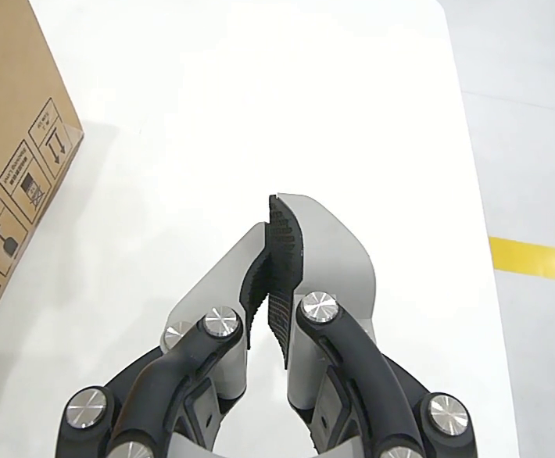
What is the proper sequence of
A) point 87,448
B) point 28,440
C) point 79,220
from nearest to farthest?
point 87,448
point 28,440
point 79,220

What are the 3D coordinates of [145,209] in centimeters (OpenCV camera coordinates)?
(-9.9, -1.2, 26.7)

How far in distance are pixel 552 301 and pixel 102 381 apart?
1.096 m

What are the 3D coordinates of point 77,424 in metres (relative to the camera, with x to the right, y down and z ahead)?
(-0.038, 0.037, 0.070)

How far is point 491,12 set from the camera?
1604mm

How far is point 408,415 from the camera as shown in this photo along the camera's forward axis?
0.218 ft

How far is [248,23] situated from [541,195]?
1121 mm

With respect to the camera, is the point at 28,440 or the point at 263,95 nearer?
the point at 28,440

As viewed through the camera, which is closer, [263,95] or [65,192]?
[65,192]

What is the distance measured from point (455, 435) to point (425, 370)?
0.173 meters

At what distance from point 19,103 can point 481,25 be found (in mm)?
1860

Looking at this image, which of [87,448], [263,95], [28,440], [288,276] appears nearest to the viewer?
[87,448]

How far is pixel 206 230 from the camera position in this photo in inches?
10.32

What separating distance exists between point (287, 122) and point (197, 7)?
19.7 cm

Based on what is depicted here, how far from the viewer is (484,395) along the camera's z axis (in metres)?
0.220

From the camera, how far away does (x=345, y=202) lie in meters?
0.284

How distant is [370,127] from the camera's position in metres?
0.330

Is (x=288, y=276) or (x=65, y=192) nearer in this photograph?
(x=288, y=276)

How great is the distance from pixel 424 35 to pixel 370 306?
421 mm

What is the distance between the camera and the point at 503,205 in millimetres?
1096

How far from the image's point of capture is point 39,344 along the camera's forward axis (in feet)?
0.713

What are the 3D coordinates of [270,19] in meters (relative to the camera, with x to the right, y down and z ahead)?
(-0.014, -0.227, 0.402)

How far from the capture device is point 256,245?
0.378ft
